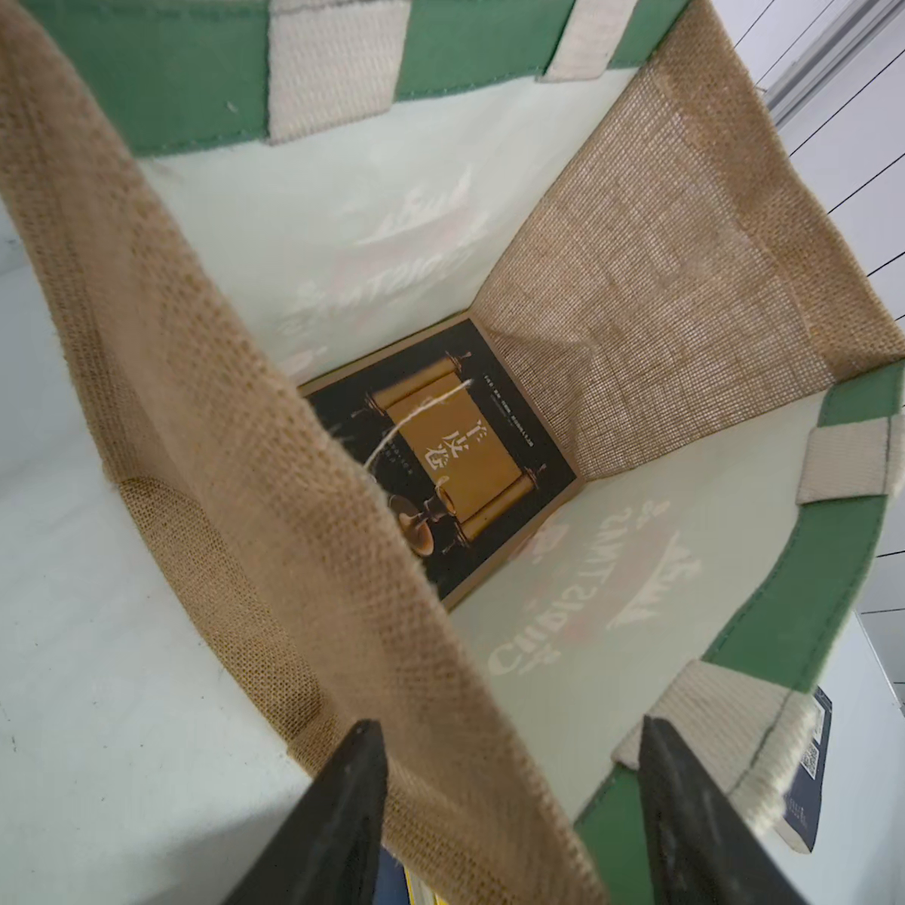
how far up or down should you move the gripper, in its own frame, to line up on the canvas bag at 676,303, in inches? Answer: Move the gripper 1.3 in up.
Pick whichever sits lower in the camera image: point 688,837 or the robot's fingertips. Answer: Point 688,837 is lower in the camera image.
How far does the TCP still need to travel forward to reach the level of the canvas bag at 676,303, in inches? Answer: Around 8.3 in to go.
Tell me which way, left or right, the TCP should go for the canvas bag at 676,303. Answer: Right for the canvas bag at 676,303.
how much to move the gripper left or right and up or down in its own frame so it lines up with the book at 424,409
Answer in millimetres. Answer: Go 52 mm left and 41 mm down.
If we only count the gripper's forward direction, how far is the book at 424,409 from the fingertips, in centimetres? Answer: The book at 424,409: 25.5 cm.
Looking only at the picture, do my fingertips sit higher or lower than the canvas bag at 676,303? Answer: The fingertips are lower in the picture.
